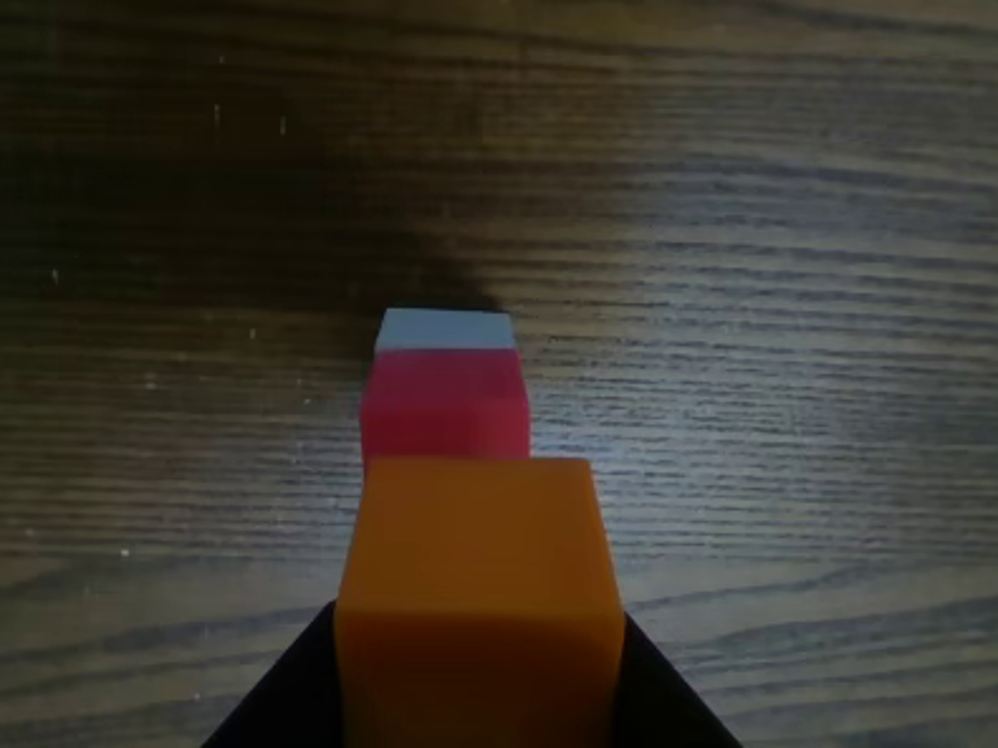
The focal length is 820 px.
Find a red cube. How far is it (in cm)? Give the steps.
Position in the image: (448, 413)
Opposite edges: (362, 405), (529, 405)
Size in the image = 529 − 362 = 167 px
True size ≈ 2.5 cm
Depth = focal length × true size ÷ size in the image = 820 × 2.5 ÷ 167 = 12.3 cm
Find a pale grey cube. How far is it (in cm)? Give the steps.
Position in the image: (448, 329)
Opposite edges: (379, 332), (510, 326)
Size in the image = √((510 − 379)² + (332 − 326)²) = 131 px
True size ≈ 2.6 cm
Depth = focal length × true size ÷ size in the image = 820 × 2.6 ÷ 131 = 16.3 cm
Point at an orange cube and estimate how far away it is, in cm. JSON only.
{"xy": [476, 615], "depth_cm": 7.6}
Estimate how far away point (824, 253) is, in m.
0.170
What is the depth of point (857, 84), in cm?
16.1
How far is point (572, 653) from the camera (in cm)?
7.7
